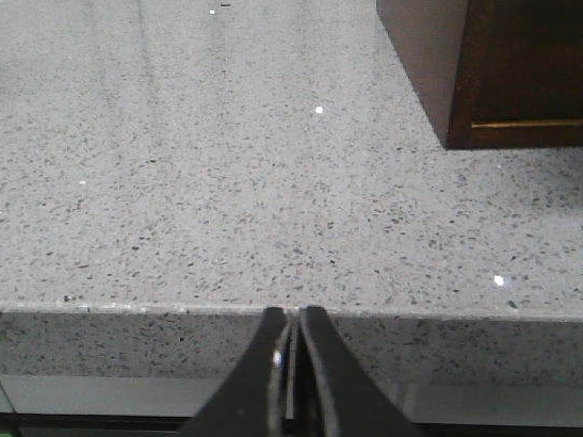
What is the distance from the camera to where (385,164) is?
258 millimetres

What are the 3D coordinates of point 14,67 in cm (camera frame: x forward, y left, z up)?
(38.3, 20.2, 11.0)

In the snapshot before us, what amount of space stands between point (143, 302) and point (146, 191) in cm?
7.3

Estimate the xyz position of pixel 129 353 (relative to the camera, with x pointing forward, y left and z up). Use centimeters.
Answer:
(19.9, 6.0, -5.0)

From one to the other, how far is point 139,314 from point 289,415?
0.355ft

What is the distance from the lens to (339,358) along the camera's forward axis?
0.090 m

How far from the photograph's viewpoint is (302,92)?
0.332 metres

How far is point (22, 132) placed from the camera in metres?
0.299

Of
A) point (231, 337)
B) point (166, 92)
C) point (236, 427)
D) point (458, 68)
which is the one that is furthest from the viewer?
point (166, 92)

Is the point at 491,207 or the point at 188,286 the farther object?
the point at 491,207

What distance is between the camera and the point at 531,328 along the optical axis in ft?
0.590

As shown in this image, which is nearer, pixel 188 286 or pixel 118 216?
pixel 188 286

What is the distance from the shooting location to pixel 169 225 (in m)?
0.225

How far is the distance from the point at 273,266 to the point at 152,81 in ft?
0.679

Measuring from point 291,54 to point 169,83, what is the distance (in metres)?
0.095

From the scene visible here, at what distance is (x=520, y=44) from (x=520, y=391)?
151mm

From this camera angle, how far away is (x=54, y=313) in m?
0.190

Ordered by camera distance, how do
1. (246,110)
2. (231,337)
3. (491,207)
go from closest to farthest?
(231,337) < (491,207) < (246,110)

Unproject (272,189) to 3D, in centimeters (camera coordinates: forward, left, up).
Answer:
(24.4, 0.9, 1.4)

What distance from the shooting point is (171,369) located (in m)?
0.202

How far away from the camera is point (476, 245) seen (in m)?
0.208

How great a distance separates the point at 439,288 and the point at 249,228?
80 millimetres
